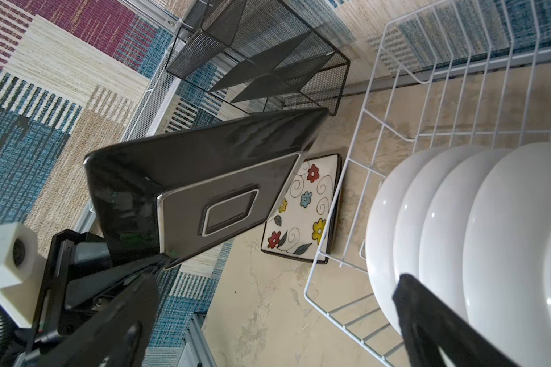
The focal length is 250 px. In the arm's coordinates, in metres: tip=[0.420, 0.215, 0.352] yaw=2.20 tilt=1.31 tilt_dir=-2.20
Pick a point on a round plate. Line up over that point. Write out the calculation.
Round plate: pixel (545, 254)
Where the gripper would land: (515, 347)
Gap right in the image: about 0.072 m
Gap up in the image: about 0.038 m
Image right, in the arm's axes = (cos(yaw), sin(yaw)) = (cos(2.20), sin(2.20)) = (-0.589, 0.808)
Image up, in the arm's axes = (-sin(yaw), cos(yaw)) = (-0.808, -0.589)
Move = gap right * image right + gap up * image up = 0.072 * (-0.589, 0.808) + 0.038 * (-0.808, -0.589) = (-0.073, 0.036) m
New position = tip + move = (0.420, 0.215) + (-0.073, 0.036) = (0.347, 0.251) m
Length of the move = sqrt((-0.073)^2 + 0.036^2) = 0.081 m
Lined up to begin with (within 0.02 m)? 0.081 >= 0.02, so no
